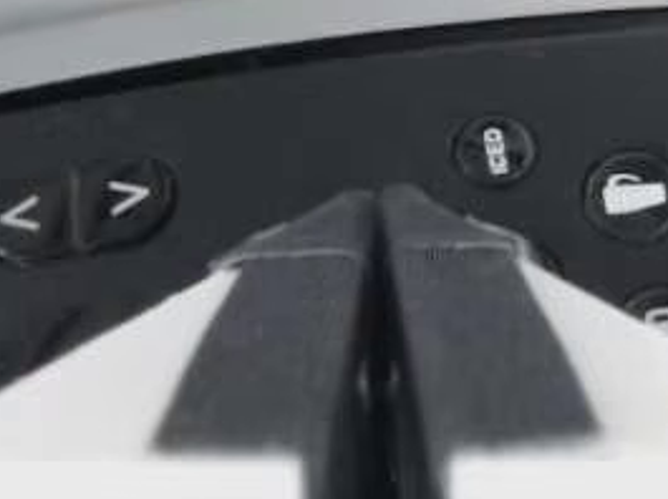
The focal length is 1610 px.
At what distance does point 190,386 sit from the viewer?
0.263 feet

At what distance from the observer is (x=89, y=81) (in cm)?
17.7

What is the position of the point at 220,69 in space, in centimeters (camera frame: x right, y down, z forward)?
(-1.2, -1.9, 17.3)

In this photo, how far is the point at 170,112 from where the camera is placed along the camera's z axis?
0.563 ft

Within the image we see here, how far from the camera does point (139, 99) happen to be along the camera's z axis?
17.3 centimetres

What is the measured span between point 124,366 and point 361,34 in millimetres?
94

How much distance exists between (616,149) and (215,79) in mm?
43

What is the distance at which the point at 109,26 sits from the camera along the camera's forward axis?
7.02 inches

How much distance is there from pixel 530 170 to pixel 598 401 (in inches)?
3.48

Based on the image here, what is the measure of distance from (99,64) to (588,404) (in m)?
0.111

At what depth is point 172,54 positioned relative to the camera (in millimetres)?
175

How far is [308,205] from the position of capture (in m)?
0.165

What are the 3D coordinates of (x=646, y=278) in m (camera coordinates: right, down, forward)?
(0.031, 0.003, 0.158)

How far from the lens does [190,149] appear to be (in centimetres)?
17.0

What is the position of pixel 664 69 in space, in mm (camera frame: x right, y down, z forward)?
(34, -19, 165)

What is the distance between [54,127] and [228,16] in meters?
0.022

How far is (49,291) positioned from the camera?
0.168m
